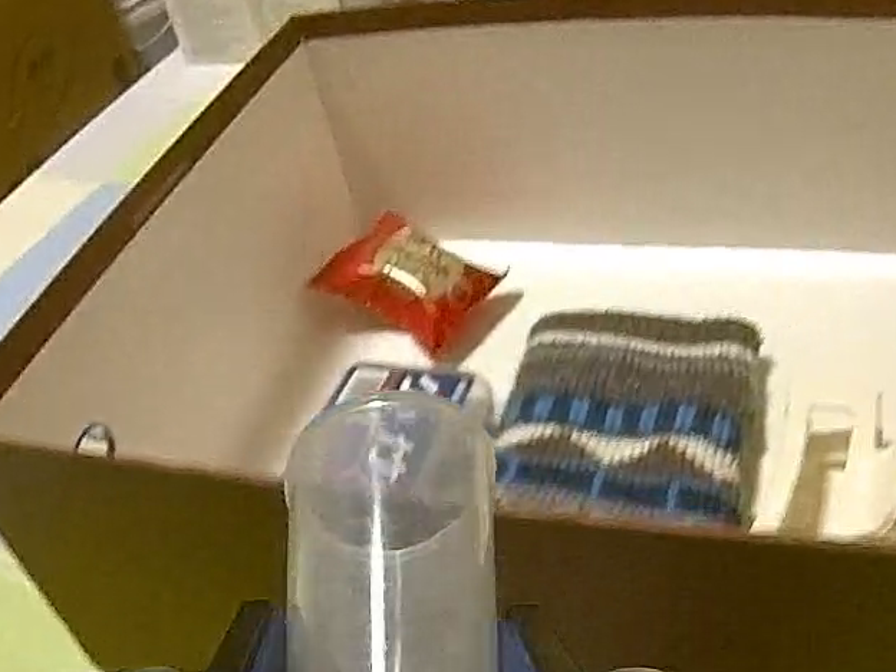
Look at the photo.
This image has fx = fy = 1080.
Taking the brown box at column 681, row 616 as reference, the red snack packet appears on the left side in the photo.
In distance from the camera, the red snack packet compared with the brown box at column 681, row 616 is farther.
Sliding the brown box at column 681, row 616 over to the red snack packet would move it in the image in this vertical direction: up.
